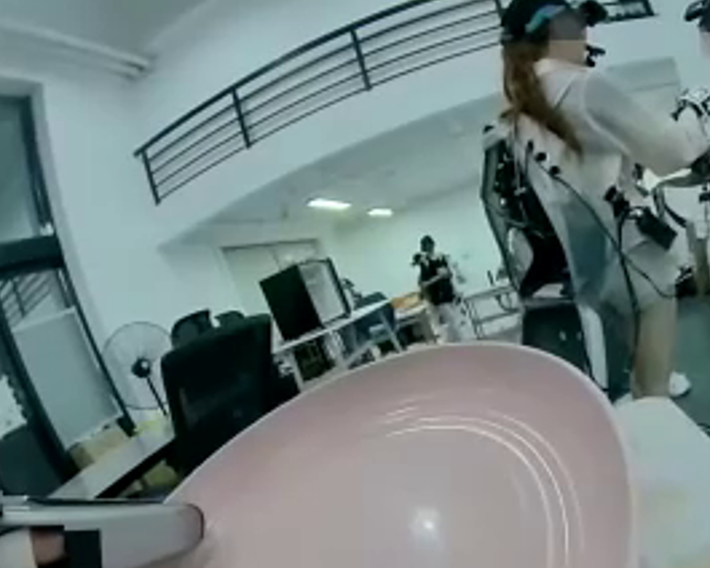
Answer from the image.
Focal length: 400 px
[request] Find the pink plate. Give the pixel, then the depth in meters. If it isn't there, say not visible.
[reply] column 403, row 494, 0.15 m
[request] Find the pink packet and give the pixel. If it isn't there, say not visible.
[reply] not visible
